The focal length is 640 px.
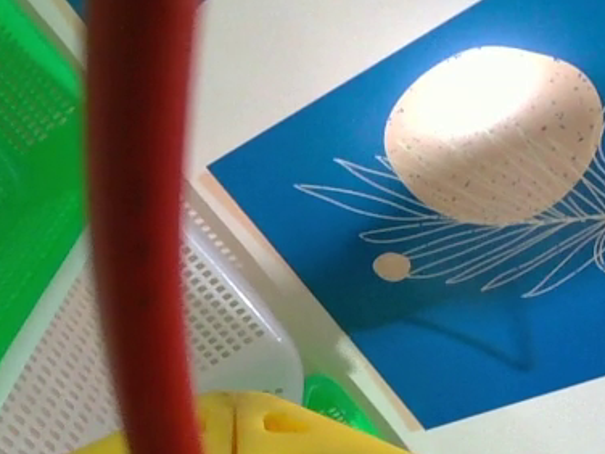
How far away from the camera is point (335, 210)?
0.608m

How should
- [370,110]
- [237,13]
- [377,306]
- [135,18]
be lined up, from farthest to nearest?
[377,306]
[370,110]
[237,13]
[135,18]

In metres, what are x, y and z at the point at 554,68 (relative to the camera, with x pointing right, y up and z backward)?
(0.196, 0.125, -0.516)

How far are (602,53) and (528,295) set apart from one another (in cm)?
24.3

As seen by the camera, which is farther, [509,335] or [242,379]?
[509,335]

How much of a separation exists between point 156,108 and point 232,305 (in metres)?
0.575

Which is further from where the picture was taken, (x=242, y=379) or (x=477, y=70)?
(x=242, y=379)

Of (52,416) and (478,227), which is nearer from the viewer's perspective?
(52,416)

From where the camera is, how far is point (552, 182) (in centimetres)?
57.4

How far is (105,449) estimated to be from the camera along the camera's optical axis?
0.073m

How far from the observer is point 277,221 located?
2.036 ft

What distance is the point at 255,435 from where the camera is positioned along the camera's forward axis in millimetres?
78

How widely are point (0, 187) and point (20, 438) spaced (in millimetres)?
210

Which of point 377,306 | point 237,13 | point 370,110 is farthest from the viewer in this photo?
point 377,306

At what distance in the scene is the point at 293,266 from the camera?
650 mm

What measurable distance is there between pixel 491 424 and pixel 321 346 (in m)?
0.216

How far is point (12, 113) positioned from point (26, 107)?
0.050 ft

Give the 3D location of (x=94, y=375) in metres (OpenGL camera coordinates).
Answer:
(-0.175, -0.125, -0.522)

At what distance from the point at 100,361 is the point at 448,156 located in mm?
350

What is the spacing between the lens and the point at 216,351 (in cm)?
62.5

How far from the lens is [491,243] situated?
0.615m

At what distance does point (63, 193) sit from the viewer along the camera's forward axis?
0.515 m

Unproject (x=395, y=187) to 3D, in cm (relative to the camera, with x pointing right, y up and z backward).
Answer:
(8.2, 3.7, -58.9)
